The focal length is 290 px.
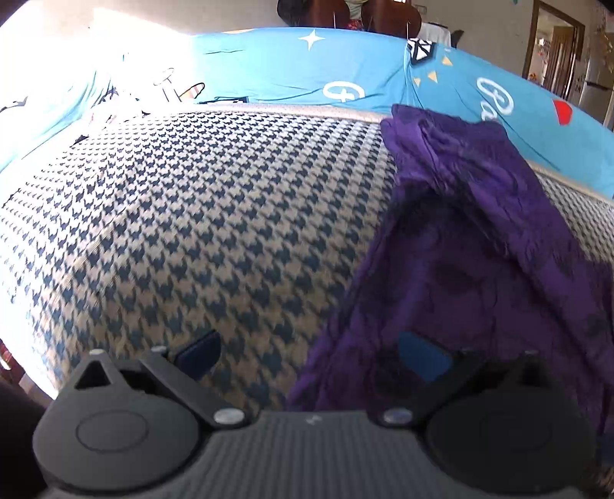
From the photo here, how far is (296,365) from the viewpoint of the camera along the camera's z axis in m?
0.16

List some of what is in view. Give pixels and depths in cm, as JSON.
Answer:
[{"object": "purple flowered garment", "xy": [480, 245], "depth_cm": 23.7}, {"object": "houndstooth cover", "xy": [200, 230], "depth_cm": 24.6}, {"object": "blue printed sheet", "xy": [292, 73], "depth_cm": 45.5}]

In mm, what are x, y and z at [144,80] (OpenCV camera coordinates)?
(-410, -449, 495)

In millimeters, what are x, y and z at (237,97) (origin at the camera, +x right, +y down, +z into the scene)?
(-154, -341, 496)

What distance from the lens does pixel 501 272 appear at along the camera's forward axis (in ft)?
0.71

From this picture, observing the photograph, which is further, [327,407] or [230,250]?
[230,250]

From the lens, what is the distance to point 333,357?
15.5 cm

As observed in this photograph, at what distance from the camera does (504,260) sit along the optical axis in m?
0.23

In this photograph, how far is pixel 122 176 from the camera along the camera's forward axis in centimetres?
30.9

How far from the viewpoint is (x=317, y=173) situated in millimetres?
321

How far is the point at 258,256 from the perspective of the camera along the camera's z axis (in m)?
0.23

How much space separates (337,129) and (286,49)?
22.3 centimetres

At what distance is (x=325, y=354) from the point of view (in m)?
0.16

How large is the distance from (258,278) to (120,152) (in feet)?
1.21

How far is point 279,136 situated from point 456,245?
29.4cm

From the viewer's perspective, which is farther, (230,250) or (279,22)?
(279,22)

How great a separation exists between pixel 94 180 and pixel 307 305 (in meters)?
0.34

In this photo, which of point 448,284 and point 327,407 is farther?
point 448,284
